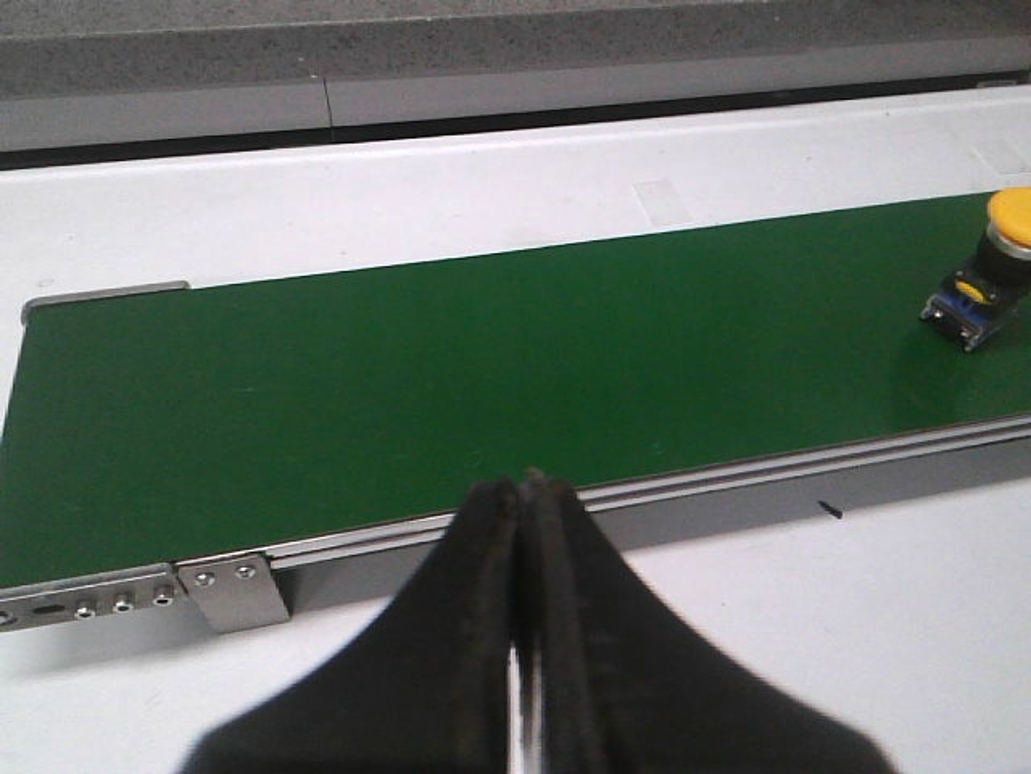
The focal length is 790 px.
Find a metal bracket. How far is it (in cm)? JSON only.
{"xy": [236, 587], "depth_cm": 32.9}
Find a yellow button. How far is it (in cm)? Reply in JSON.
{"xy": [986, 268], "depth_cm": 36.8}
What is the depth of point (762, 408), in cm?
36.8
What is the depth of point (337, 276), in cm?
41.1
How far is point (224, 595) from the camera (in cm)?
33.3
